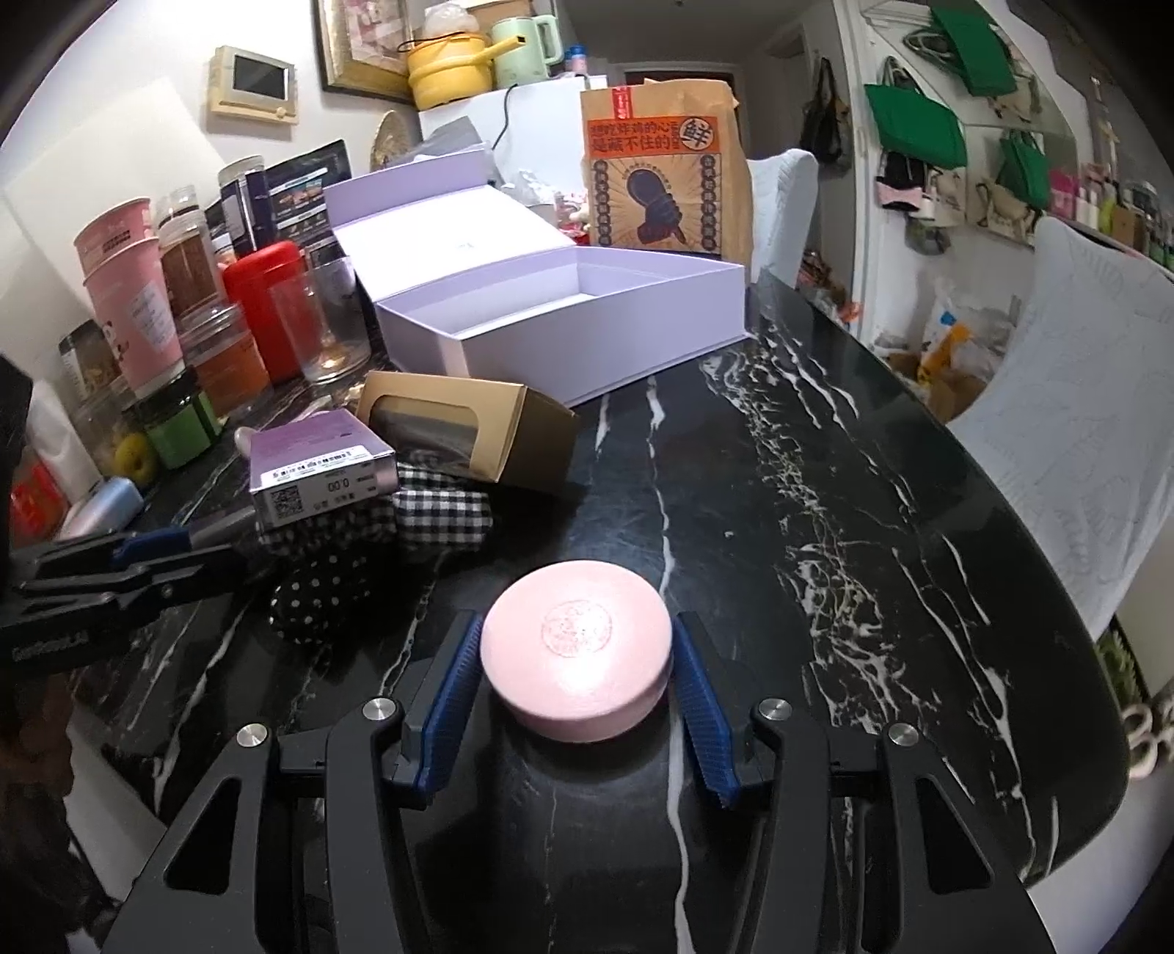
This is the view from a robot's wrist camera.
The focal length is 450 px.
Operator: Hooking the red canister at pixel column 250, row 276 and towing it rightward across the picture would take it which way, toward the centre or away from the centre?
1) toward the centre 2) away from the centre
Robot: 1
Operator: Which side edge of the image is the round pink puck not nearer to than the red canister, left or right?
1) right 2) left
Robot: 2
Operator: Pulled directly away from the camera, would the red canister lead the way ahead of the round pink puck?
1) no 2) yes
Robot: 2
